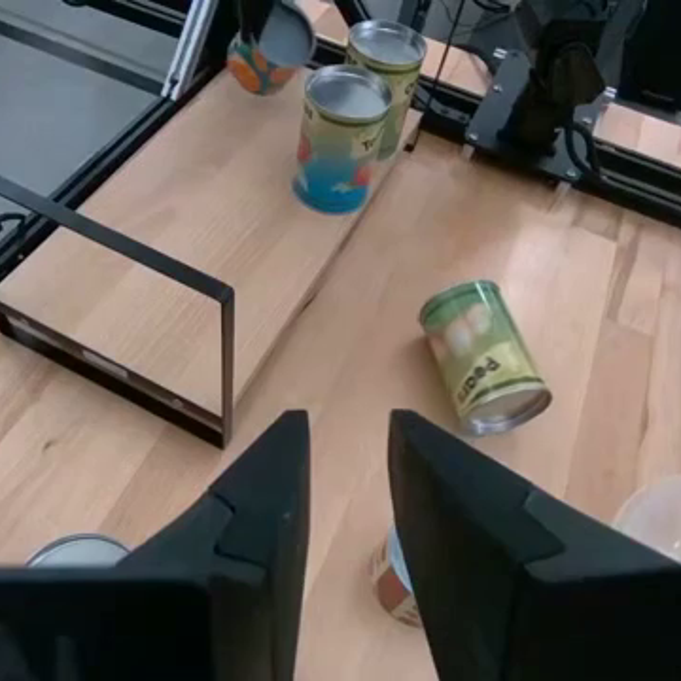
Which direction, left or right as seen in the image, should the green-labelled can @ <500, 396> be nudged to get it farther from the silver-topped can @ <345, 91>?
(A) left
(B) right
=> (B)
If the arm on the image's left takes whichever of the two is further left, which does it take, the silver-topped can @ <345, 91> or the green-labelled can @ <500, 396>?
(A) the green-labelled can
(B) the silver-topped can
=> (B)
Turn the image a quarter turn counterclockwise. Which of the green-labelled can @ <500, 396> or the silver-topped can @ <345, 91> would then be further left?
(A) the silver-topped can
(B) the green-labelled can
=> (A)
